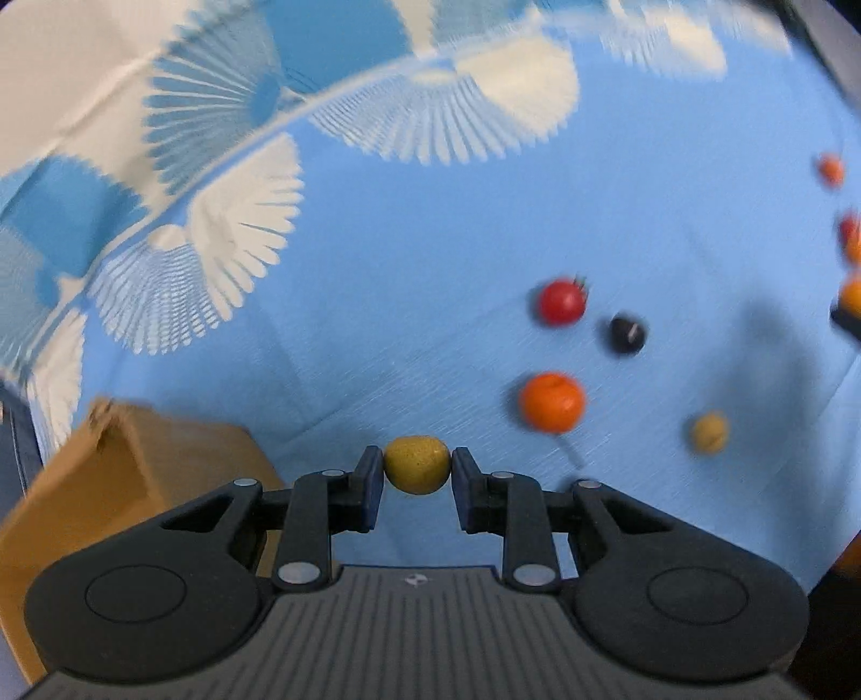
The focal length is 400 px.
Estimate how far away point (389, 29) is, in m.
0.283
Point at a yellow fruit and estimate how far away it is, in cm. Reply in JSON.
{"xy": [416, 464], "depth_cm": 14.1}
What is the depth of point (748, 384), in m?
0.221
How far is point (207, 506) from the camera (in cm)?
8.2
